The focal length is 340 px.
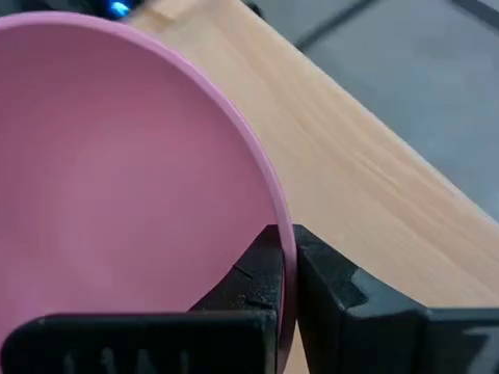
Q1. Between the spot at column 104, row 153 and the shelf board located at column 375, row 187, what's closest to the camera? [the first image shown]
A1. spot at column 104, row 153

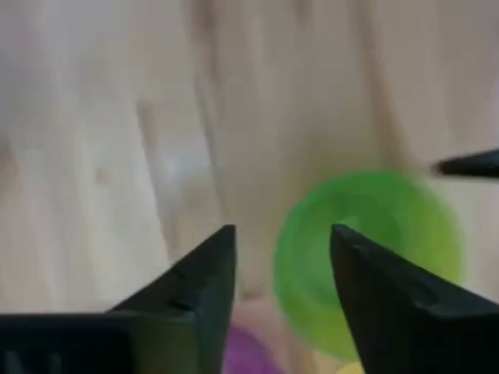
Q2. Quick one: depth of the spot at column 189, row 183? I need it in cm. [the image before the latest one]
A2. 13.1

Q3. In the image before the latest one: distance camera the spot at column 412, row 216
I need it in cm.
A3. 18.0

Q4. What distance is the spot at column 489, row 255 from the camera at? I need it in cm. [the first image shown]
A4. 16.3

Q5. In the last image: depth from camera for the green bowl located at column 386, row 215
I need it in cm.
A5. 24.6

